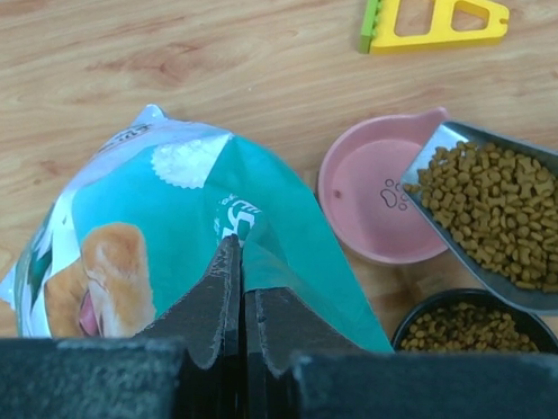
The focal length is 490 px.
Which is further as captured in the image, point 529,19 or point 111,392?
point 529,19

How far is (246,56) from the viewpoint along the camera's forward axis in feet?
1.665

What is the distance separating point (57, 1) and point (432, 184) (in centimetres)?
48.7

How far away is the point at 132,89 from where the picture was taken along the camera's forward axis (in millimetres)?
509

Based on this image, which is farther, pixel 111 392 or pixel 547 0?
pixel 547 0

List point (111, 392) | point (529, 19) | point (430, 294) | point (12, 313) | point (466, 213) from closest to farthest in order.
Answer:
1. point (111, 392)
2. point (466, 213)
3. point (430, 294)
4. point (12, 313)
5. point (529, 19)

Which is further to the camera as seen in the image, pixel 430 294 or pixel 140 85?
pixel 140 85

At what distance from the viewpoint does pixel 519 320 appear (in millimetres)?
380

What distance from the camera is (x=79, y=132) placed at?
501 millimetres

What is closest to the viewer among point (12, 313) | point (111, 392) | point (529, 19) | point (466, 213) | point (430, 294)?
point (111, 392)

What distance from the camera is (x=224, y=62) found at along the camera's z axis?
1.666 ft

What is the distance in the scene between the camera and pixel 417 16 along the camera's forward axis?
1.636 feet

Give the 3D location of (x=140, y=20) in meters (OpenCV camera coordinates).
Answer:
(-0.157, -0.213, 0.532)

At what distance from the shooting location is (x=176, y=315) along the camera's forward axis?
3.46 inches

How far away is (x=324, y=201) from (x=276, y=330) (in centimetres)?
33.0

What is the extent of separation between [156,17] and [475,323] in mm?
442

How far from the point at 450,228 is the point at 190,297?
0.240 metres

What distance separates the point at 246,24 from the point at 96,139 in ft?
0.666

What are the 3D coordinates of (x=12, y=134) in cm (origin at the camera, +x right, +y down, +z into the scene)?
(-29.0, -8.1, 50.7)

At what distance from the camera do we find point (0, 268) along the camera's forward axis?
18.37 inches

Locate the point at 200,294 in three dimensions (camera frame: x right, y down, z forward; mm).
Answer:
(-16, 17, 99)

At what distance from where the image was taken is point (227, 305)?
9.4cm

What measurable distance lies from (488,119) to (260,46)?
23.7 centimetres
